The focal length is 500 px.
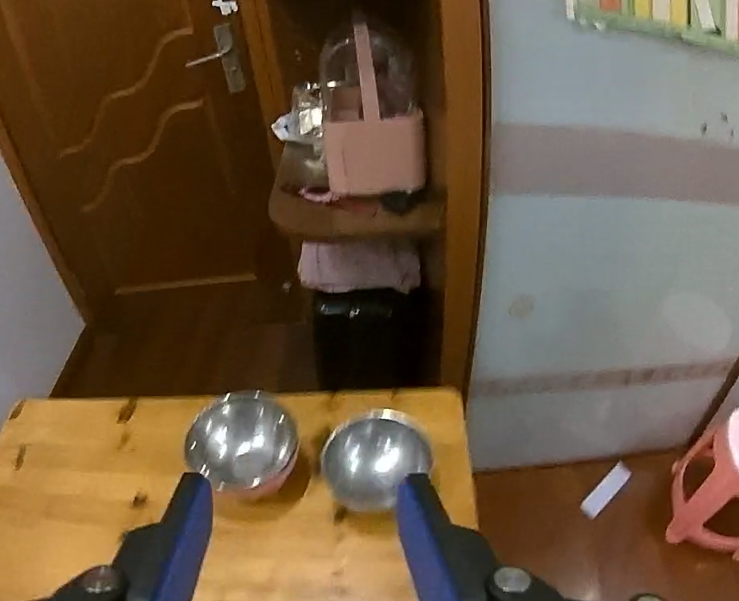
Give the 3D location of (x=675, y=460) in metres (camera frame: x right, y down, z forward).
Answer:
(0.922, 0.433, 1.193)

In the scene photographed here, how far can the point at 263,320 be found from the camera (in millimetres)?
1716

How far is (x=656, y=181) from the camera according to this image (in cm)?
69.9

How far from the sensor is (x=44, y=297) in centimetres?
142.6

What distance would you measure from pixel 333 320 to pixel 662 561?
1065mm

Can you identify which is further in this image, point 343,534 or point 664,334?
point 664,334

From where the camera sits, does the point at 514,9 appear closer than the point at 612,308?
Yes

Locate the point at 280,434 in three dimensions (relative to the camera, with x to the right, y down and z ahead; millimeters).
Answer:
(-92, 139, 494)

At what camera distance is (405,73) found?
29.88 inches

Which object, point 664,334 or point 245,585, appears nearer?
point 245,585

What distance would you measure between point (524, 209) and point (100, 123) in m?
1.186

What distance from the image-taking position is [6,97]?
110.5 centimetres

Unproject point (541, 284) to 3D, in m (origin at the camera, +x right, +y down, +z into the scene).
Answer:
(0.306, -0.033, 0.834)

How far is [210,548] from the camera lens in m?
0.446

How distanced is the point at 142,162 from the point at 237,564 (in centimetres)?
124.6

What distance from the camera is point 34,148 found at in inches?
48.48

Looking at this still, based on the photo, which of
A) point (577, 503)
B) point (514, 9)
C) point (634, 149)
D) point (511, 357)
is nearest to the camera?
point (514, 9)

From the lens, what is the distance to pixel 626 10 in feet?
1.727

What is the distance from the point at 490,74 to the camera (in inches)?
23.57

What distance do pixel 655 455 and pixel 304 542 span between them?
120.4 centimetres

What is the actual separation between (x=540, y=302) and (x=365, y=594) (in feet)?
2.014

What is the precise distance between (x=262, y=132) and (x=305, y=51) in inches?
10.64

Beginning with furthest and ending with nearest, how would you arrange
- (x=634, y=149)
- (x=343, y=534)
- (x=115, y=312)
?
1. (x=115, y=312)
2. (x=634, y=149)
3. (x=343, y=534)
